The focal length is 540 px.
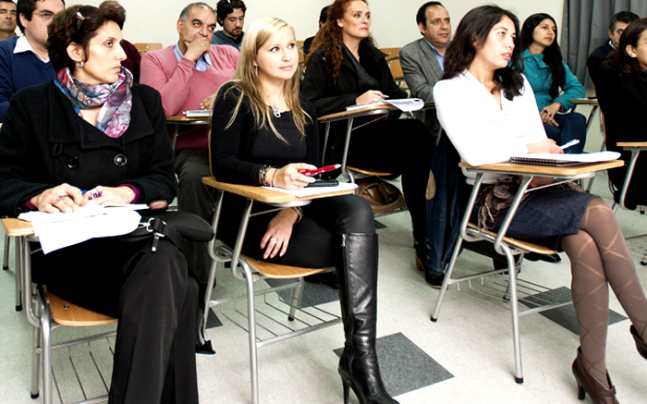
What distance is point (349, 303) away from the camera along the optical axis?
1.47 metres

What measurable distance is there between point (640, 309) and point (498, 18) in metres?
1.11

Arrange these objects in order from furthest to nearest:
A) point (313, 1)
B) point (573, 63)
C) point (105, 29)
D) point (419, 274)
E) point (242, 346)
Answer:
point (313, 1), point (573, 63), point (419, 274), point (242, 346), point (105, 29)

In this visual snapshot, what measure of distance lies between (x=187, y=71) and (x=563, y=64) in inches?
98.2

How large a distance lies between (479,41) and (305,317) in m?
1.21

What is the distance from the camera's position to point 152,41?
17.5 feet

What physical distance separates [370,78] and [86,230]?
2.06 metres

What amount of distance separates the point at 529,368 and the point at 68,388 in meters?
1.39

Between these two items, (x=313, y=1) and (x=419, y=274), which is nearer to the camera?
(x=419, y=274)

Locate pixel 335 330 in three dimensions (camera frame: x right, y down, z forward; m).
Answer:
(0.04, 0.46, 1.94)

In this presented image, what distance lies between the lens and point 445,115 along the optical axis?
191 centimetres

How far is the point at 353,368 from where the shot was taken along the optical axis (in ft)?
4.64

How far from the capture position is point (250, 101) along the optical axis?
173cm

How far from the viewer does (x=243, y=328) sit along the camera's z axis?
69.9 inches

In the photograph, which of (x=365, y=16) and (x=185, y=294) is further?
(x=365, y=16)

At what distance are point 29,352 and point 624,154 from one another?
2.54 metres

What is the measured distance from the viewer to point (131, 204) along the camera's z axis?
1.35 meters

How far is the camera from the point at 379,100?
255 centimetres

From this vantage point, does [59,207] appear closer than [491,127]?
Yes

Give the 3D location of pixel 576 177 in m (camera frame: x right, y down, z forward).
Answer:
(0.69, -0.07, 1.48)

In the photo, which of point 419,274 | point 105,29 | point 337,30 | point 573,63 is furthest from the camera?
point 573,63

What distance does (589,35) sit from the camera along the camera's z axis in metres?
4.90

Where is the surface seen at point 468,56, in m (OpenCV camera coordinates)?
(0.54, -0.54, 2.03)
